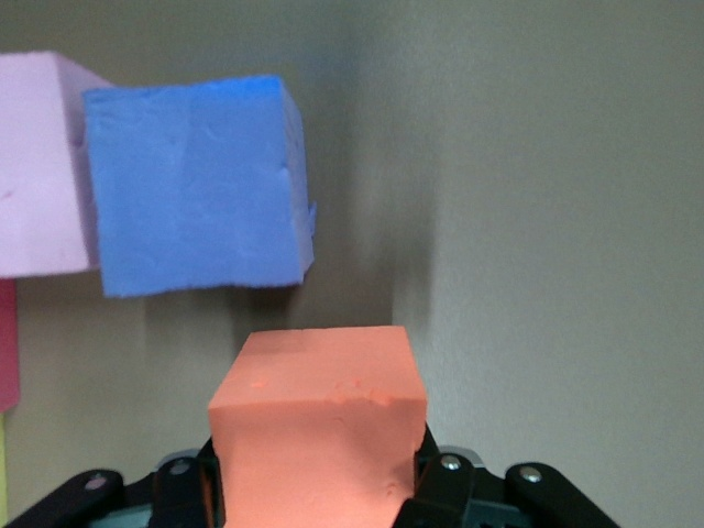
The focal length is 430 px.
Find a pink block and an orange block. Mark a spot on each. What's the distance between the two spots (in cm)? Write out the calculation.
Pink block: at (47, 209), depth ≈ 12.5 cm
Orange block: at (316, 411), depth ≈ 11.7 cm
Gap across the image ≈ 9.9 cm
Depth gap = 12.5 - 11.7 = 0.8 cm
Total distance = √(gap across the image² + depth gap²) = √(9.9² + 0.8²) = 9.9 cm
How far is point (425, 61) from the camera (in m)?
0.179
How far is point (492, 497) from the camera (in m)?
0.106
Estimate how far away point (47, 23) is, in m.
0.175
